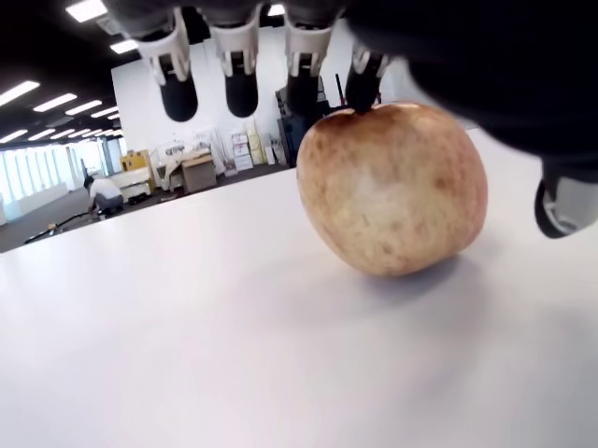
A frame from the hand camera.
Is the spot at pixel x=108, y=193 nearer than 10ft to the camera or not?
No
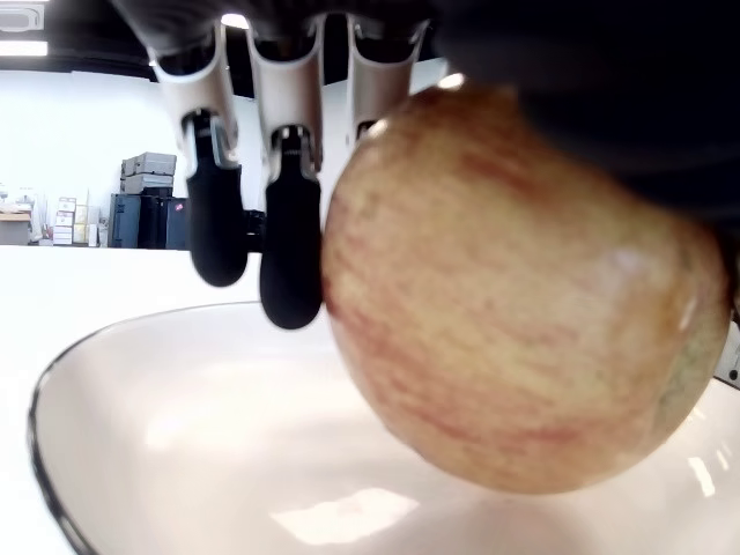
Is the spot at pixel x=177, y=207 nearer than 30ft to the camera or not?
Yes
